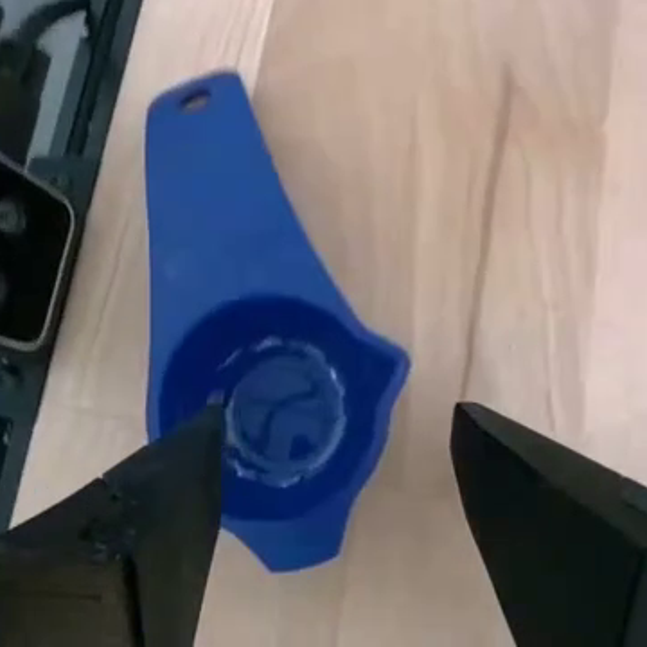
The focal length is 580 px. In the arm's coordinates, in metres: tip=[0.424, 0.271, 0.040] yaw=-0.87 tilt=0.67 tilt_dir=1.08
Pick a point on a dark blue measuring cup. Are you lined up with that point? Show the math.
Dark blue measuring cup: pixel (265, 349)
Going straight down, the gripper lands at: (353, 433)
Gap right in the picture: about -0.022 m
Gap up in the picture: about 0.022 m
Picture right, in the arm's axes = (cos(yaw), sin(yaw)) = (cos(-0.87), sin(-0.87)) = (0.645, -0.764)
Picture up, in the arm's axes = (-sin(yaw), cos(yaw)) = (0.764, 0.645)
Move = gap right * picture right + gap up * picture up = -0.022 * (0.645, -0.764) + 0.022 * (0.764, 0.645) = (0.003, 0.031) m
Target = tip + move = (0.424, 0.271) + (0.003, 0.031) = (0.427, 0.302) m
Length of the move = sqrt(0.003^2 + 0.031^2) = 0.031 m
Lined up (within 0.02 m)? 0.031 >= 0.02, so no
